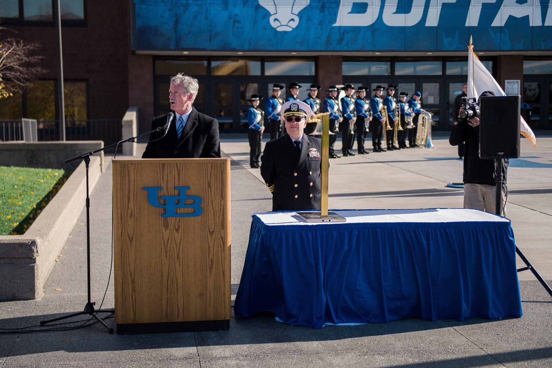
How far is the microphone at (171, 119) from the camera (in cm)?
467.6
